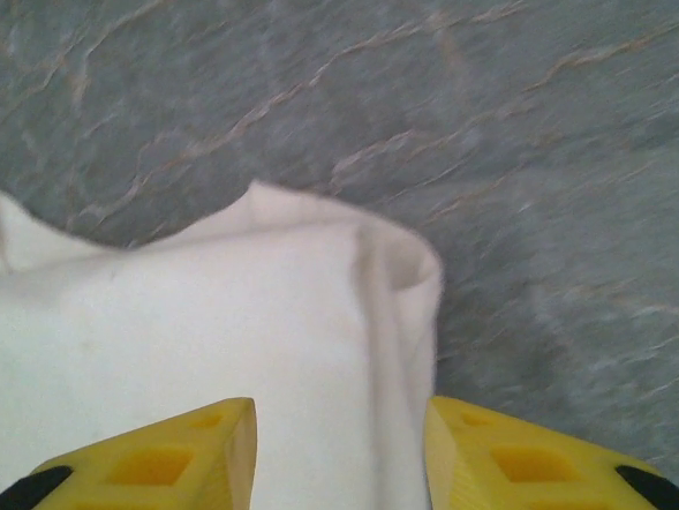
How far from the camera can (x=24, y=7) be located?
0.722 feet

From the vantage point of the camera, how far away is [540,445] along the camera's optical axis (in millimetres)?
70

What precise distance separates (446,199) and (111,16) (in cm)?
17.5

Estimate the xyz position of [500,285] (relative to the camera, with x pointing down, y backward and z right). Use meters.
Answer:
(0.011, -0.157, 0.056)

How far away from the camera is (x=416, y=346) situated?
0.15 metres

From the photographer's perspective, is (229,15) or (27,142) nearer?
(229,15)

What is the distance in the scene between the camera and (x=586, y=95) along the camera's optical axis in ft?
0.49

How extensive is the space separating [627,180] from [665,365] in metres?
0.06

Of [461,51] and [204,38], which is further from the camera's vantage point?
[204,38]

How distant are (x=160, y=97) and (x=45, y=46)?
75mm

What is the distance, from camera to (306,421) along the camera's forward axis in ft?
0.50

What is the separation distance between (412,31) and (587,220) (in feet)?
0.30

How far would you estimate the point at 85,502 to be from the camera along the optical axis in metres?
0.06

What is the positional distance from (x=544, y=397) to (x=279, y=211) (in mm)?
117

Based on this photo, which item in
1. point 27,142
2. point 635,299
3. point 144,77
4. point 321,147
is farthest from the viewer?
point 27,142

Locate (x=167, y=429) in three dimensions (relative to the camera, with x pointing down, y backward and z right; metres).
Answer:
(0.029, -0.075, -0.029)

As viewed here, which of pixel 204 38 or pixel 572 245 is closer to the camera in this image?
pixel 572 245

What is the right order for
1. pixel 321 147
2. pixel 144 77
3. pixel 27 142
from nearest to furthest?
pixel 321 147, pixel 144 77, pixel 27 142

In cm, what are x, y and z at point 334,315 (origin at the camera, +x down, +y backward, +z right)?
(1.9, -14.6, -0.1)

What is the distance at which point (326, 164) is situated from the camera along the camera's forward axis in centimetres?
17.5

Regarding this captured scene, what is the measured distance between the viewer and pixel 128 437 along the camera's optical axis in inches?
2.84

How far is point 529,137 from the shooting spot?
154mm
